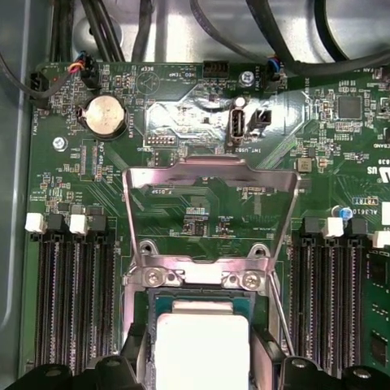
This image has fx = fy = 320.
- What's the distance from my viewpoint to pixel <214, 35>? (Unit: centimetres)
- 17.5 centimetres.
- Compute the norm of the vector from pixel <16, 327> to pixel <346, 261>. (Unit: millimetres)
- 164 millimetres.
